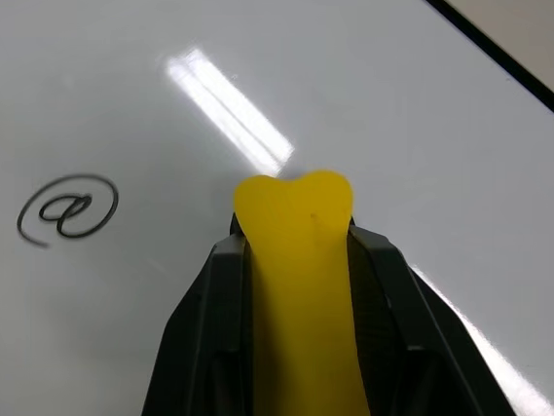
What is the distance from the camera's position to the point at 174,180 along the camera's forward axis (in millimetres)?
126

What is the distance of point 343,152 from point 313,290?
0.184 feet

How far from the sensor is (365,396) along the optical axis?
7.9 centimetres

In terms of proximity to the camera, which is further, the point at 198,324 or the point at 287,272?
the point at 287,272

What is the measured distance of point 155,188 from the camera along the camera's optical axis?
4.93 inches

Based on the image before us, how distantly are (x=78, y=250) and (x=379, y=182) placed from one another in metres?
0.100

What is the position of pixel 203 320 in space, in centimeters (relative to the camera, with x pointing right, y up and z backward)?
(-1.2, -1.9, -6.5)

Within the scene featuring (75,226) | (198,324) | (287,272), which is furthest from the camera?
(75,226)

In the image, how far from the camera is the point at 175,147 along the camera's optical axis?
12.8 cm

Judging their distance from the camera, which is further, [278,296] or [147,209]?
[147,209]

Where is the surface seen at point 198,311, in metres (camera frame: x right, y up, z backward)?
(-0.014, -0.018, -0.067)

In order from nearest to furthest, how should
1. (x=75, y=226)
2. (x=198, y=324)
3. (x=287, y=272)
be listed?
(x=198, y=324) → (x=287, y=272) → (x=75, y=226)

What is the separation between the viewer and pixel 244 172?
12.7cm

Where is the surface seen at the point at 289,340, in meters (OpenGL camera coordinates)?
(0.003, -0.029, -0.085)

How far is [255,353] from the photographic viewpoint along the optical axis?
8.5cm

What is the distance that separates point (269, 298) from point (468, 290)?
0.222 feet

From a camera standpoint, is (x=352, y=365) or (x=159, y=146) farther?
(x=159, y=146)

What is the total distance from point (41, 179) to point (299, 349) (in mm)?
102

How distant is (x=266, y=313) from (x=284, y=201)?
27 millimetres

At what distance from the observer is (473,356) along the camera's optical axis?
63mm

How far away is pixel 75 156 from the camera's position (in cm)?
12.7

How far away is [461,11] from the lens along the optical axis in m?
0.136

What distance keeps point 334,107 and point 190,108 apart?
49mm
